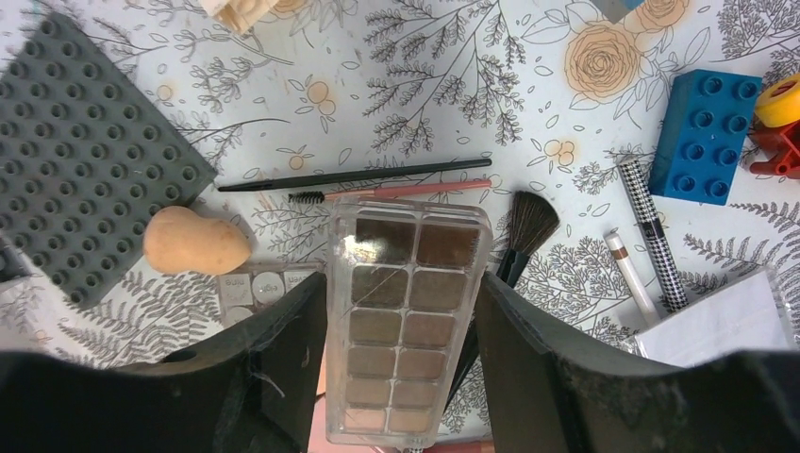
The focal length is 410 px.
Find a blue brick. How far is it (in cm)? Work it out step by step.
Position in the image: (703, 137)
Edges: (687, 200), (720, 72)
Apparent size = √((720 − 687)² + (200 − 72)²) = 132 px
True size ≈ 6.4 cm
Depth = focal length × true size ÷ apparent size = 410 × 6.4 ÷ 132 = 19.9 cm
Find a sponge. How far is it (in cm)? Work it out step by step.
Position in the image: (195, 243)
Edges: (196, 271), (197, 214)
Apparent size = √((197 − 196)² + (271 − 214)²) = 57 px
True size ≈ 3.2 cm
Depth = focal length × true size ÷ apparent size = 410 × 3.2 ÷ 57 = 23.0 cm
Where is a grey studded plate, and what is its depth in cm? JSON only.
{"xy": [75, 160], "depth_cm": 24.5}
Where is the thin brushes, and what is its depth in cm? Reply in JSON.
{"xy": [358, 174], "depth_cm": 23.5}
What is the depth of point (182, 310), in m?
0.26
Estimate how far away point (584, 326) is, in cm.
24.3
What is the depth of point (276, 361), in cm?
8.6
